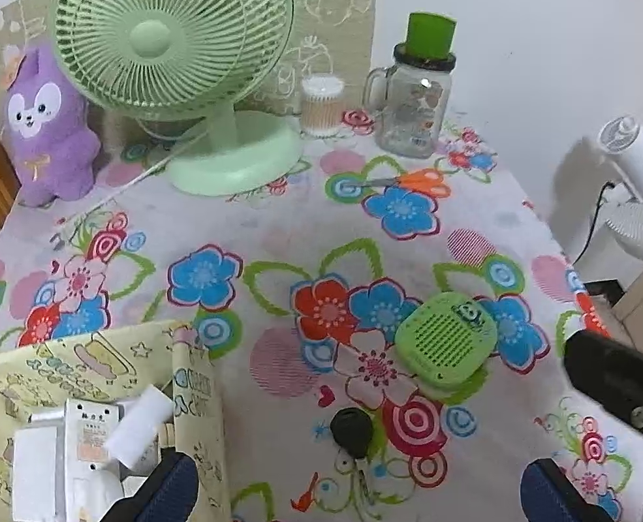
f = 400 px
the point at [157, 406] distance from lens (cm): 23.7
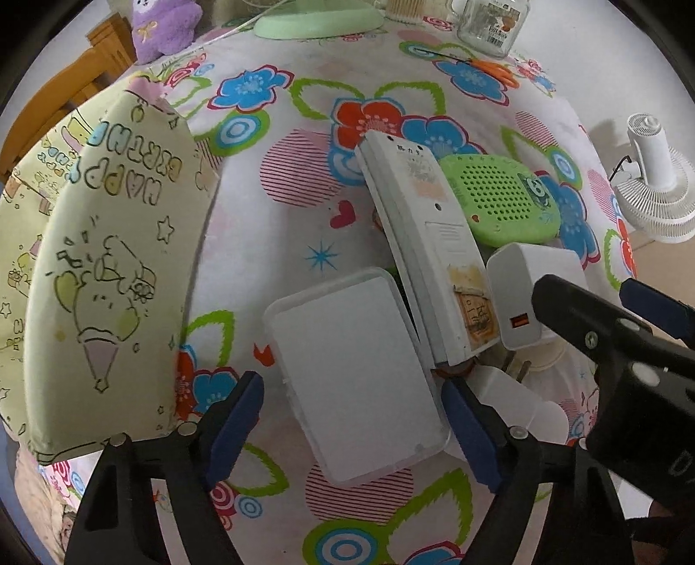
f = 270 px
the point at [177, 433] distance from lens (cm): 6.3
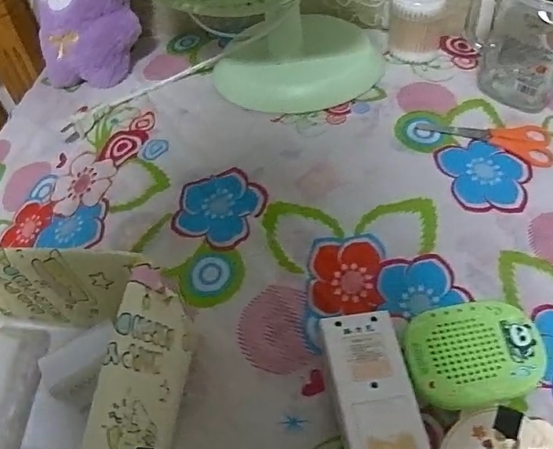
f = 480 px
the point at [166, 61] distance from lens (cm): 54.6
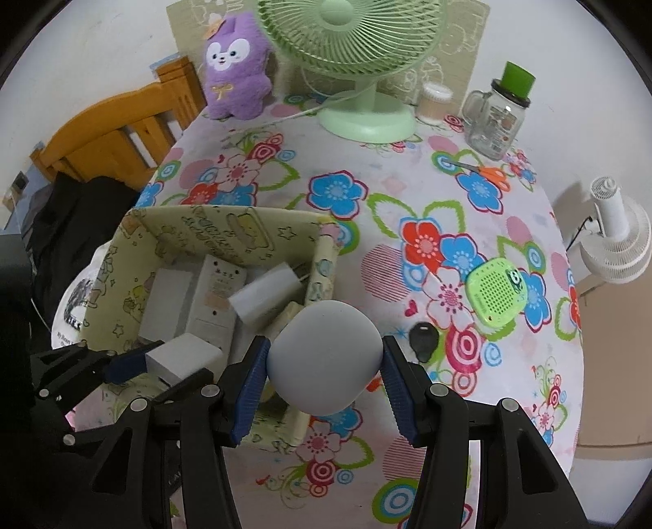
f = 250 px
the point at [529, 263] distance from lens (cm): 25.8
